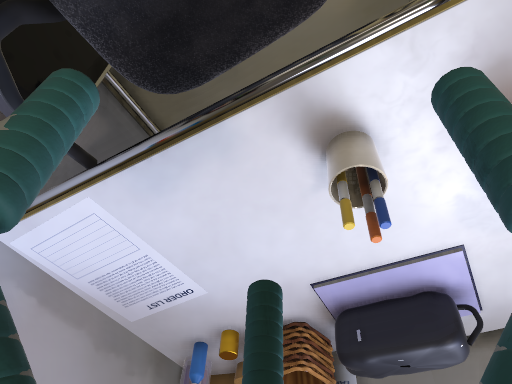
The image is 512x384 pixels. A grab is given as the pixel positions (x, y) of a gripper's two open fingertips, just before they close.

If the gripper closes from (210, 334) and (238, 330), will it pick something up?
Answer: No

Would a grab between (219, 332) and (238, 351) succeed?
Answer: Yes

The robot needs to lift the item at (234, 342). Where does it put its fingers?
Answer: [[215, 340], [244, 343]]

